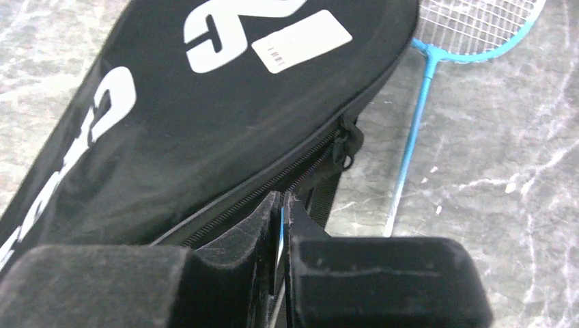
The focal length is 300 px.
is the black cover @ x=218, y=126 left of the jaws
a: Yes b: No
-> a: Yes
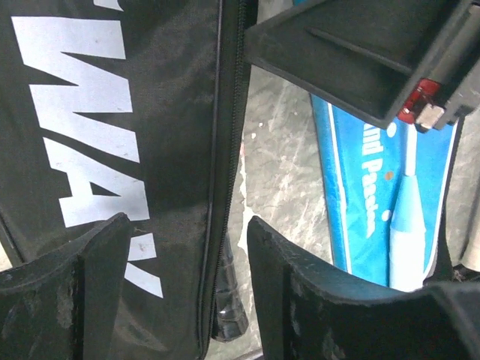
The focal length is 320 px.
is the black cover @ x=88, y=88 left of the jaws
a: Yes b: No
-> a: Yes
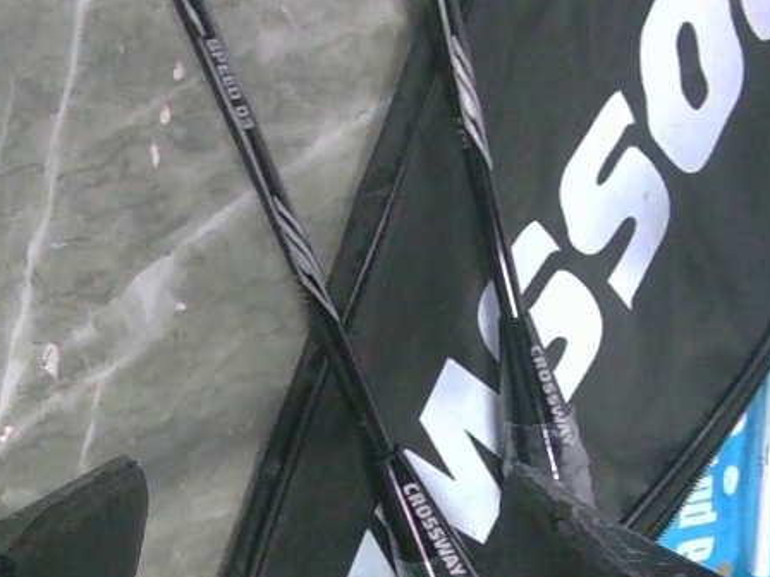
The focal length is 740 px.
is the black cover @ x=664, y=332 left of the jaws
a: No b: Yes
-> a: No
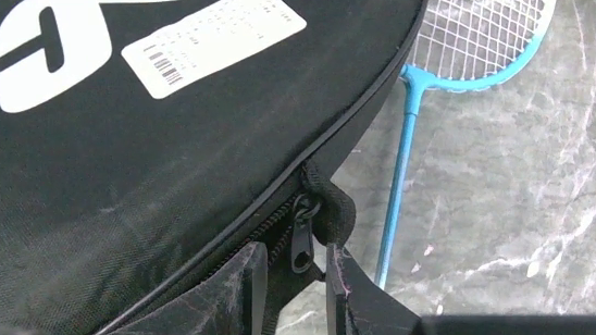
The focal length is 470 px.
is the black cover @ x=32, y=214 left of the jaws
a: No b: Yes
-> b: Yes
